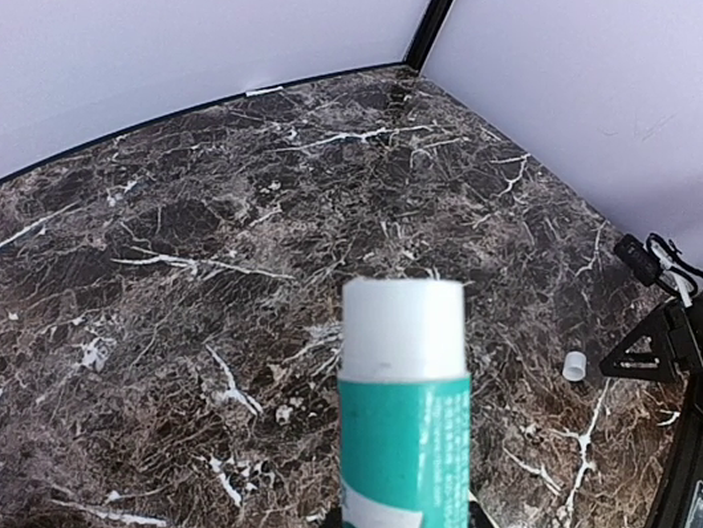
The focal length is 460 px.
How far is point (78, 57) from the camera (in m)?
0.358
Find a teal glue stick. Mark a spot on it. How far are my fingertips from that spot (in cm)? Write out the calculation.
Where the fingertips would meet: pixel (405, 523), depth ≈ 9.2 cm
Teal glue stick: pixel (403, 380), depth ≈ 7.1 cm
Ahead = object depth − fingertip depth = 7.1 − 9.2 = -2.1 cm
Right of the fingertips ≈ -0.1 cm
Down from the fingertips ≈ -3.8 cm
Total distance = √(ahead² + right² + down²) = √((-2.1)² + (-0.1)² + (-3.8)²) = 4.3 cm
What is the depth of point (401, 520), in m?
0.068
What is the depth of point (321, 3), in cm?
58.0
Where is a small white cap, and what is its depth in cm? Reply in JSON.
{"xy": [575, 360], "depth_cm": 47.2}
